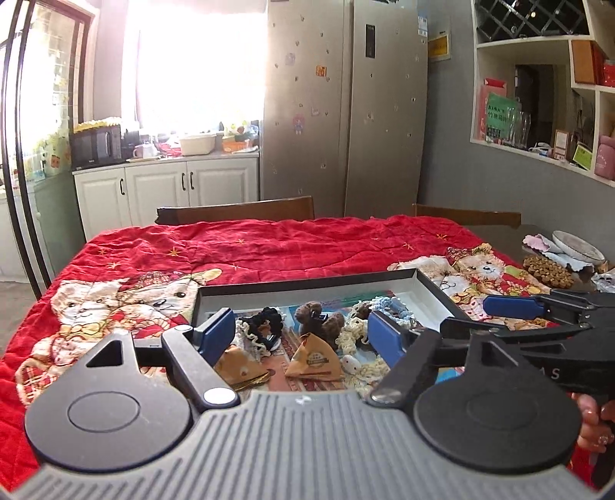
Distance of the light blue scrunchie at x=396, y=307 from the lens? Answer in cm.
34.3 centimeters
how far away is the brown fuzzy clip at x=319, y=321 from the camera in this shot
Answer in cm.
29.6 centimeters
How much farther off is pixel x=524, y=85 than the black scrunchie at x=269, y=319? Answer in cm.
67.8 centimeters
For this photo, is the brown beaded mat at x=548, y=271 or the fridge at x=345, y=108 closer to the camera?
The brown beaded mat
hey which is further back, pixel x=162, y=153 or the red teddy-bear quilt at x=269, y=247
Pixel x=162, y=153
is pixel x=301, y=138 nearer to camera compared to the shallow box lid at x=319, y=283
No
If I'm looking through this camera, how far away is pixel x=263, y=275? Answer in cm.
45.1 centimeters
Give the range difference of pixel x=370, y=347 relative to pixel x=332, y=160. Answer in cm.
-113.4 centimeters
